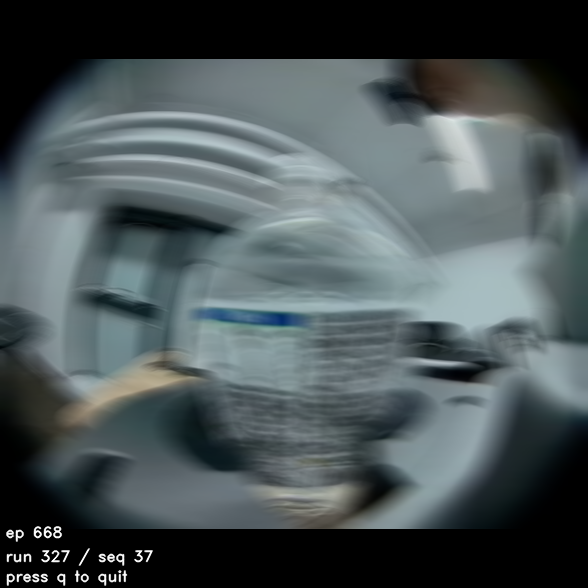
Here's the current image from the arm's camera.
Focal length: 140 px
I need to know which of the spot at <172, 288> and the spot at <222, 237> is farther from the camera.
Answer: the spot at <222, 237>
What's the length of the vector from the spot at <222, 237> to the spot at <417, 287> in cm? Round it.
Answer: roughly 323 centimeters
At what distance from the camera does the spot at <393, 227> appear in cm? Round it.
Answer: roughly 105 centimeters
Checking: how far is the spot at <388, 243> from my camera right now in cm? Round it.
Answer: roughly 132 centimeters
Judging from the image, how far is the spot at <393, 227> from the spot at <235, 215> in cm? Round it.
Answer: roughly 138 centimeters
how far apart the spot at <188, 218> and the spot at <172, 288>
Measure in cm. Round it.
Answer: roughly 64 centimeters
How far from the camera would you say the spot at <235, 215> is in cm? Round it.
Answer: roughly 96 centimeters
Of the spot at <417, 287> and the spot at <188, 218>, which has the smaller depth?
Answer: the spot at <188, 218>
